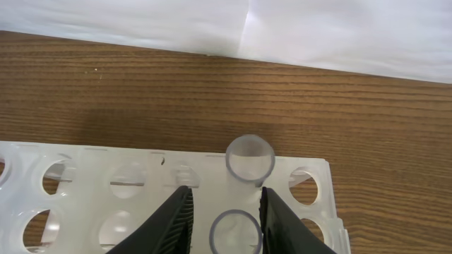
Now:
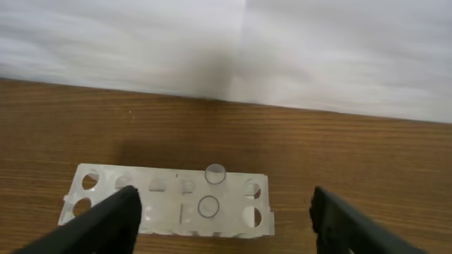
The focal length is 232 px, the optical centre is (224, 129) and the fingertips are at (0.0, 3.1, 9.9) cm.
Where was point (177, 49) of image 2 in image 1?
out of view
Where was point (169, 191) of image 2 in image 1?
[150, 186]
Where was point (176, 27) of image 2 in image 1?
out of view
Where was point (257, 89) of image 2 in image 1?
[281, 39]
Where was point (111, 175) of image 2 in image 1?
[33, 161]
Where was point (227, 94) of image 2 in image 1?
[236, 47]
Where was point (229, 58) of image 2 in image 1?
out of view
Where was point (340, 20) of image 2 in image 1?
out of view
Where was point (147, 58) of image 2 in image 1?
out of view
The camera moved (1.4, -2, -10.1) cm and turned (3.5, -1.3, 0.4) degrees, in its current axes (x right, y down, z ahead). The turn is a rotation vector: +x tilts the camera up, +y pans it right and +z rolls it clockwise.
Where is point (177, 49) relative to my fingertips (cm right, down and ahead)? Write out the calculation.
Same point in image 1: out of view, so can't triangulate
Depth by eye: about 28.5 cm
Right of the camera = (x - centre x) * depth / focal length = (177 - 224) * 28.5 / 232 = -5.8 cm
Down from the camera = (y - centre y) * depth / focal length = (49 - 129) * 28.5 / 232 = -9.8 cm
From the fingertips = (right, down, depth) - fingertips = (-5.8, -9.8, 28.5) - (0.0, 3.1, 9.9) = (-5.8, -12.9, 18.6) cm
Is that point where the fingertips would close? no
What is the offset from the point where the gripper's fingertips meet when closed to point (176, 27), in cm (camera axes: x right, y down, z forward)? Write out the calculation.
Same point in image 1: out of view, so can't triangulate
Depth by eye: about 25.7 cm
Right of the camera = (x - centre x) * depth / focal length = (176 - 224) * 25.7 / 232 = -5.3 cm
Down from the camera = (y - centre y) * depth / focal length = (27 - 129) * 25.7 / 232 = -11.3 cm
From the fingertips = (right, down, depth) - fingertips = (-5.3, -11.3, 25.7) - (0.0, 3.1, 9.9) = (-5.3, -14.4, 15.8) cm
Is that point where the fingertips would close? no
